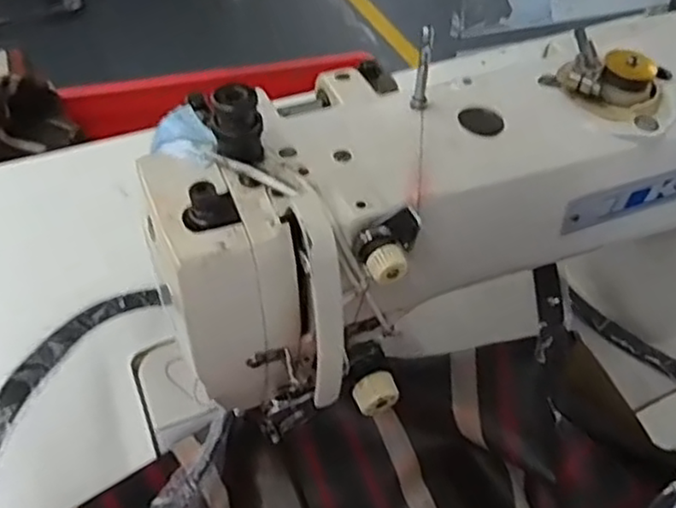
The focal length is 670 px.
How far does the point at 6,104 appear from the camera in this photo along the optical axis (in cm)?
102.9

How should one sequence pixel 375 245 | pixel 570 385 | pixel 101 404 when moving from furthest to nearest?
pixel 101 404, pixel 570 385, pixel 375 245

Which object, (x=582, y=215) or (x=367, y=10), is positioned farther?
(x=367, y=10)

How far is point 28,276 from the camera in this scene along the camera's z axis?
0.669m

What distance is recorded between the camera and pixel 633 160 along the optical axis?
305 millimetres

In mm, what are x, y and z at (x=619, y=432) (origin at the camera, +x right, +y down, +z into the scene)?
(140, 88, 330)

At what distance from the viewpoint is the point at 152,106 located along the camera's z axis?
118.6 centimetres

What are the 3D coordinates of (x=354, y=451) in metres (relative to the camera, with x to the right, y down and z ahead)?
(0.011, 0.121, 0.425)

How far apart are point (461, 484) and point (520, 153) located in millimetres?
201

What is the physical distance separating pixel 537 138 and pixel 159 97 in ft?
3.303

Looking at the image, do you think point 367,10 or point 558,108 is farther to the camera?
point 367,10

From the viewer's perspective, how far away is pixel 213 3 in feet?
8.112

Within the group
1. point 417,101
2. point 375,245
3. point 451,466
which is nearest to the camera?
point 375,245

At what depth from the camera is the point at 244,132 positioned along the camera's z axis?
0.264 metres

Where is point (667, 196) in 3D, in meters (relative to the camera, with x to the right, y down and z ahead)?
(0.168, -0.029, 0.329)

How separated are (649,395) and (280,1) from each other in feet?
7.513

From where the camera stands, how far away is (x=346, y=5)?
92.19 inches

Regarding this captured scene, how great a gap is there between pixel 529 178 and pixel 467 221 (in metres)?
0.034

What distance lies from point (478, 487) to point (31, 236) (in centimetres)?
49.4

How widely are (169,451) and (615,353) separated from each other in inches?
12.27

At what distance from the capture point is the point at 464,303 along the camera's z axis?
51.1 centimetres

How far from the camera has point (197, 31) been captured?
2461 mm

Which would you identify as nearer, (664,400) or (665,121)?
(665,121)
